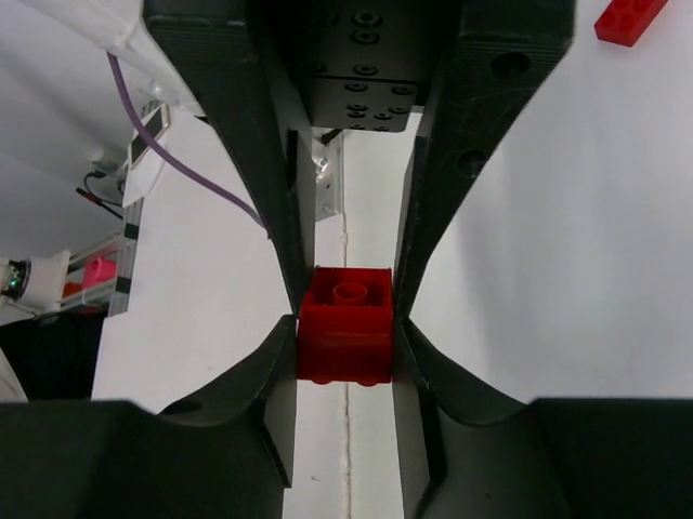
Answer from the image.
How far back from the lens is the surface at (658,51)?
33.4 centimetres

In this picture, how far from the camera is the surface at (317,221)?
52.0 centimetres

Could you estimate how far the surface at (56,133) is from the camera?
110.6 centimetres

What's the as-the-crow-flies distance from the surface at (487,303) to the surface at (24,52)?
107.6 centimetres

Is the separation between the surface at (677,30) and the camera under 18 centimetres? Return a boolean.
False

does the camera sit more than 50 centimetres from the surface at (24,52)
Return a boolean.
True

